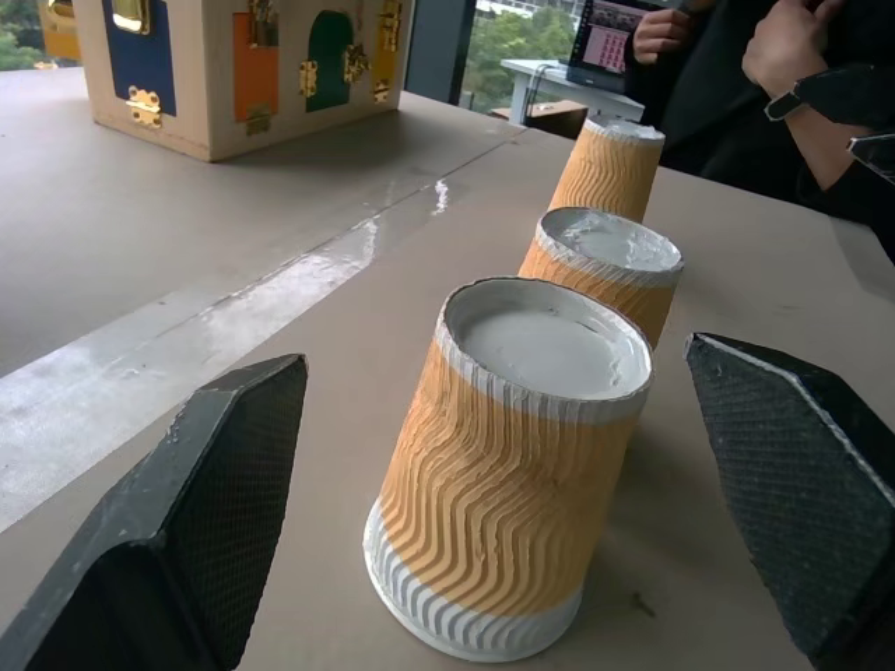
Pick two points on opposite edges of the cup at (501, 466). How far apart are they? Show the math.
True size ~ 5.8 cm
Edge pixels: (400, 433), (608, 502)
Apparent size = sqrt((608 - 400)**2 + (502 - 433)**2) = 219 px
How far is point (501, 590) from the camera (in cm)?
14.4
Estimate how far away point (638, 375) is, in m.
0.13
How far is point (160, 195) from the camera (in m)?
0.35
